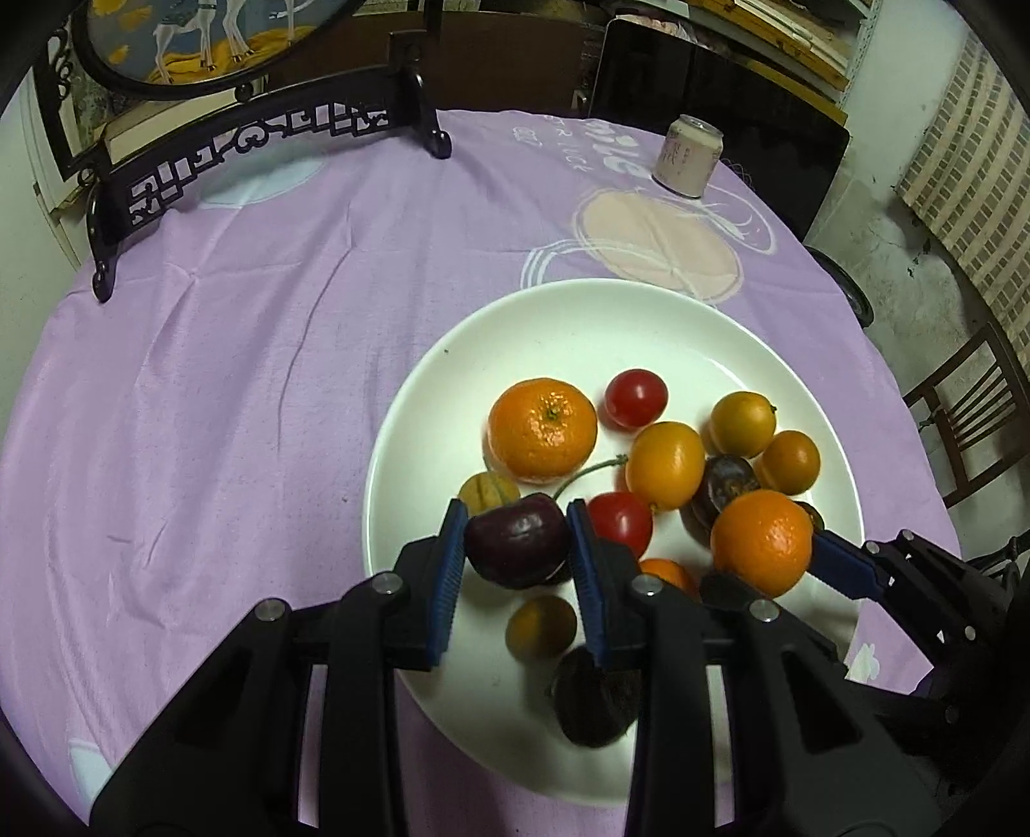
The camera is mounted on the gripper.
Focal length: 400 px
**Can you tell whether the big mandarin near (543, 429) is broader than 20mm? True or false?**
true

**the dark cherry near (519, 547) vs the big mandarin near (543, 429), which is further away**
the big mandarin

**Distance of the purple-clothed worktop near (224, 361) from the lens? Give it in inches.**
7.2in

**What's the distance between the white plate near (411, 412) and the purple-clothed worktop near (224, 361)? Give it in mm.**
134mm

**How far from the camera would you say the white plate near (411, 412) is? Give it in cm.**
15.3cm

